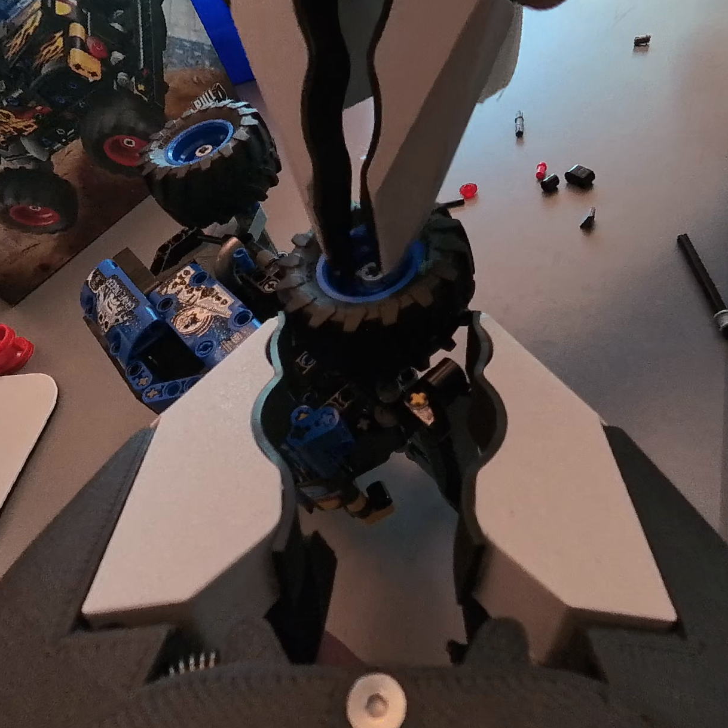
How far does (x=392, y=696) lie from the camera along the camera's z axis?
0.050 m

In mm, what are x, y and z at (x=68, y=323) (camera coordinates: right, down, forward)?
(-208, -28, 349)

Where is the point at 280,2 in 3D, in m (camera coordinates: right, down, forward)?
(-0.018, -0.079, 0.108)

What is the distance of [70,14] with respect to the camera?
13.28 inches

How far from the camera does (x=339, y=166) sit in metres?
0.125

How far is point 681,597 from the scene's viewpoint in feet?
0.200

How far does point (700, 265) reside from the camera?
0.717 feet

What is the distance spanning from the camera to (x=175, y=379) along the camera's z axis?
18.0cm

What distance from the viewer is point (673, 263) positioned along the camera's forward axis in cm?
23.0

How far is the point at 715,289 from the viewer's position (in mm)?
210

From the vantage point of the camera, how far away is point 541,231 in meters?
0.268
